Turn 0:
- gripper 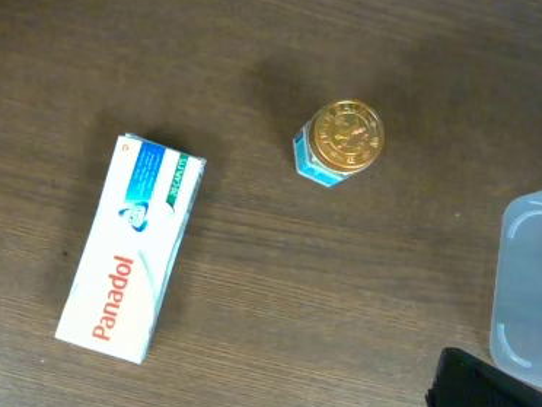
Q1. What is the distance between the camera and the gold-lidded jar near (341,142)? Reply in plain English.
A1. The camera sees the gold-lidded jar near (341,142) at a depth of 263mm.

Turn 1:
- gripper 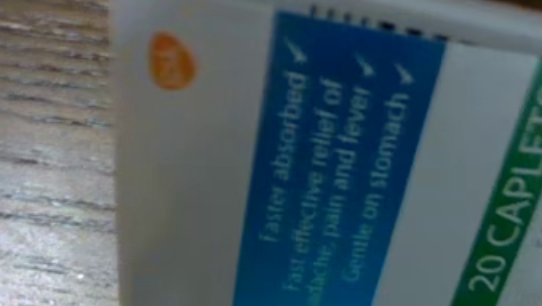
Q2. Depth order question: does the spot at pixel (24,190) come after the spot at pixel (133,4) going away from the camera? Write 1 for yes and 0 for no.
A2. 1

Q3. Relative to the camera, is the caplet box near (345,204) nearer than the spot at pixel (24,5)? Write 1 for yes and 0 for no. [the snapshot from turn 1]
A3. 1

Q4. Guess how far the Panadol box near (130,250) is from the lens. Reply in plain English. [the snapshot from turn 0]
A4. The depth at the Panadol box near (130,250) is 256mm.

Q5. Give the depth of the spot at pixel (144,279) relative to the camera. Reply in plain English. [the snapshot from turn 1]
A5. The spot at pixel (144,279) has a depth from the camera of 58mm.

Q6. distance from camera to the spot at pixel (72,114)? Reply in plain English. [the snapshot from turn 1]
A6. The depth of the spot at pixel (72,114) is 83mm.

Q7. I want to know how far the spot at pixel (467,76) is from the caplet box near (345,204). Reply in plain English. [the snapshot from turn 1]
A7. The 3D distance between the spot at pixel (467,76) and the caplet box near (345,204) comes to 16mm.

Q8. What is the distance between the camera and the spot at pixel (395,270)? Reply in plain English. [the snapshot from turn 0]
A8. Looking through the camera, the spot at pixel (395,270) is about 312mm away.

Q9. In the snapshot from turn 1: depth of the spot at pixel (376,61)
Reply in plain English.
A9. The spot at pixel (376,61) lies at roughly 43mm from the camera.

